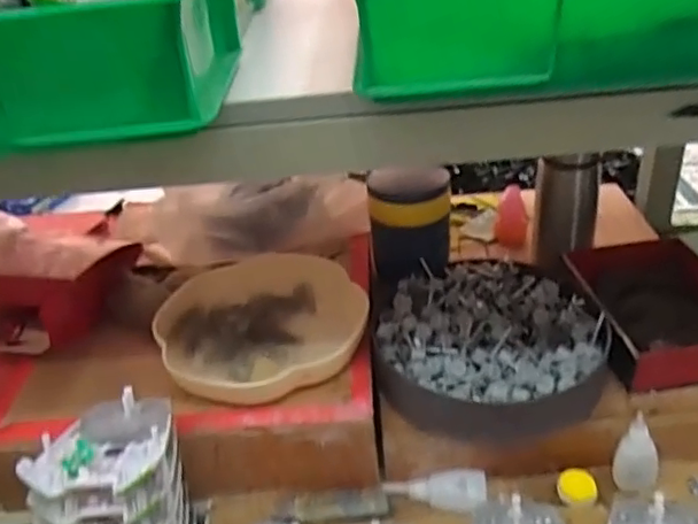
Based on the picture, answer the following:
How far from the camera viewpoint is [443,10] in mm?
388

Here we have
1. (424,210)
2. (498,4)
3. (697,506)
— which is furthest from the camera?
(424,210)

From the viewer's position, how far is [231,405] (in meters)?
0.576

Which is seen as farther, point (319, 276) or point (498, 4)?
point (319, 276)

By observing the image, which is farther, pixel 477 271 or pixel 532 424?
pixel 477 271

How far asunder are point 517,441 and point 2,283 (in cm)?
51.9

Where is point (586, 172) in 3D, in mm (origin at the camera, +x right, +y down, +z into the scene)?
(244, -92, 692)

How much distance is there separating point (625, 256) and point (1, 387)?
648mm

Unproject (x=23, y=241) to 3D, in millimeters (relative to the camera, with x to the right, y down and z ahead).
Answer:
(-376, -23, 776)

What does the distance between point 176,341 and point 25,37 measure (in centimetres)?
35.5

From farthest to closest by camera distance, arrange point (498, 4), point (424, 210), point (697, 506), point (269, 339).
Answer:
point (424, 210) → point (269, 339) → point (697, 506) → point (498, 4)

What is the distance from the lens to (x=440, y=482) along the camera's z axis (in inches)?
23.15

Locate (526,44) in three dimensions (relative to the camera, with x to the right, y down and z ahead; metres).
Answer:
(0.103, -0.126, 0.391)

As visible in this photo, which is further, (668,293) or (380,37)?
(668,293)

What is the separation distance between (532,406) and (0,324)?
0.530 meters

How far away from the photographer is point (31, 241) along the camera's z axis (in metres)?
0.774

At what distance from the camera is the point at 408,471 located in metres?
0.614

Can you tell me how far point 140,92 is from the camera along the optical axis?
384 mm

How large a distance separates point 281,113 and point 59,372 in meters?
0.380

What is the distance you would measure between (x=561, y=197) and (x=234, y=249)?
36.5 cm

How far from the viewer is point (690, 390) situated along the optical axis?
1.955 ft

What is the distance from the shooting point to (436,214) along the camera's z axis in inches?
29.43

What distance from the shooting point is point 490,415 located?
55.6 centimetres
